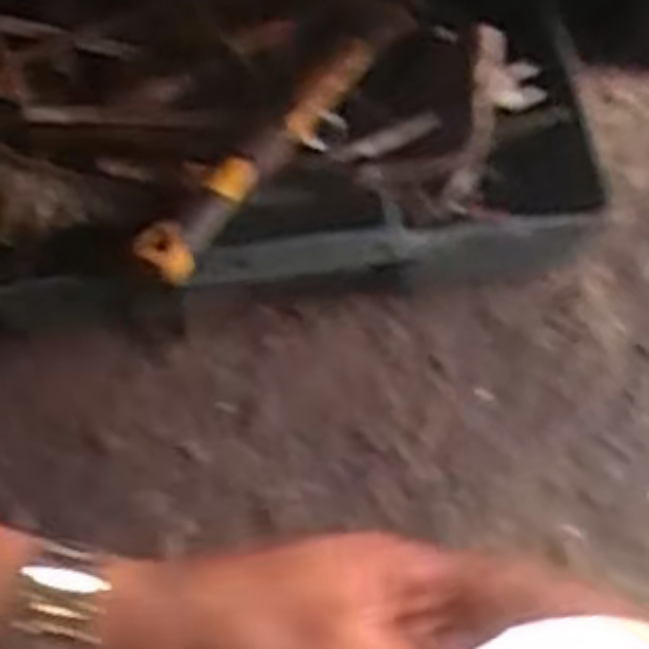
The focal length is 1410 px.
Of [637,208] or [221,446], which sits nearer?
[221,446]

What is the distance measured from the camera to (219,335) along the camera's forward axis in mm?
925

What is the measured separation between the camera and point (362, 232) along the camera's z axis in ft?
2.943

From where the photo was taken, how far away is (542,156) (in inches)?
37.03

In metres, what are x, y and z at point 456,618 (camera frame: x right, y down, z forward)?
(0.041, 0.090, 0.428)

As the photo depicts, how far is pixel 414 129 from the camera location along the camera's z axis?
0.961 metres

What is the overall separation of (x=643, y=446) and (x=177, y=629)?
0.590 meters

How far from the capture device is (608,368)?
0.941 metres

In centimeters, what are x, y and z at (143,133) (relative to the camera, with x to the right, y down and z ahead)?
(-12.1, -12.7, 94.6)

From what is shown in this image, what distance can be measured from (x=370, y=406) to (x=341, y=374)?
1.12 inches

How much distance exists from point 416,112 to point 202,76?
0.149 metres

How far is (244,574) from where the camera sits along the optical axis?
40.0cm

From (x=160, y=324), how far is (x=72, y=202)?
9.7 centimetres

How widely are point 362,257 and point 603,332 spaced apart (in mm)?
182

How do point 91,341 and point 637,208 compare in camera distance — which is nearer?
point 91,341

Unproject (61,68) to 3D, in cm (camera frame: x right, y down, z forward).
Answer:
(-18.0, -17.5, 97.3)

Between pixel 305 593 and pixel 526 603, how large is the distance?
75 millimetres

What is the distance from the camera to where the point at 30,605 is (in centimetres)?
39.7

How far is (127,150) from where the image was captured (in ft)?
3.094

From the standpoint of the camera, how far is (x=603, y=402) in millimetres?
933
